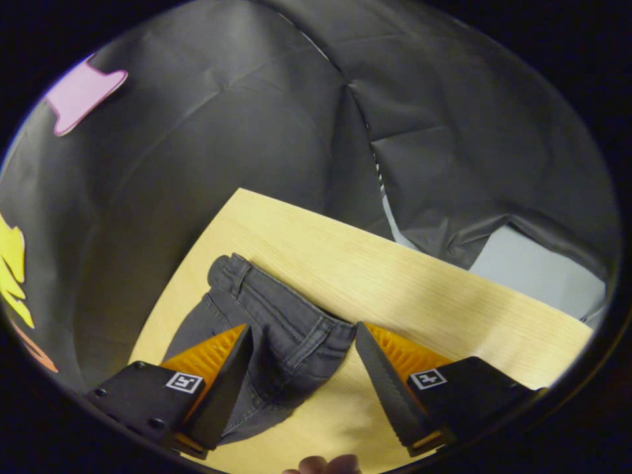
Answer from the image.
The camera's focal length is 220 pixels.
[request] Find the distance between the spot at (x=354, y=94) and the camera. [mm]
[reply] around 428 mm
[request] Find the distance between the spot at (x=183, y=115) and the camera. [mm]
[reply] around 241 mm
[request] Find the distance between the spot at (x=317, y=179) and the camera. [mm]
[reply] around 446 mm
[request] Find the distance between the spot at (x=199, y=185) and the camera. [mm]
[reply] around 309 mm
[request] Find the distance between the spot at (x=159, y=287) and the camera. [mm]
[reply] around 310 mm
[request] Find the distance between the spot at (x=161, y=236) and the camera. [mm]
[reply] around 293 mm
